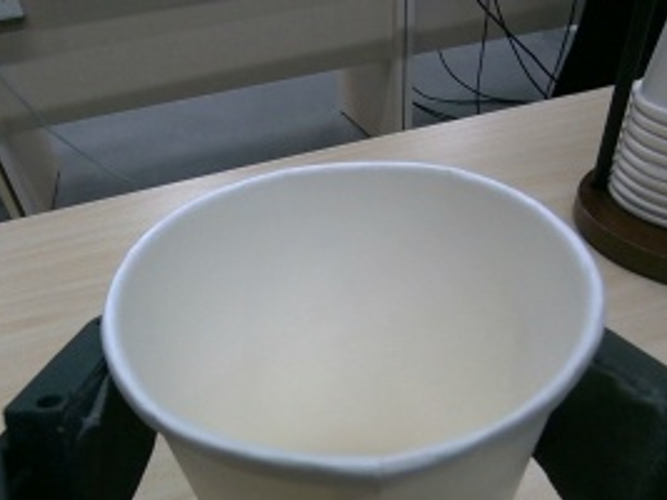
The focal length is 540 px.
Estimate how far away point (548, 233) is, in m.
0.078
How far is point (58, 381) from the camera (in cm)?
7.0
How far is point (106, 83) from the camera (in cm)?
146.3
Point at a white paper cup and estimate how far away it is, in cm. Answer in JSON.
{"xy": [355, 308], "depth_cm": 10.9}
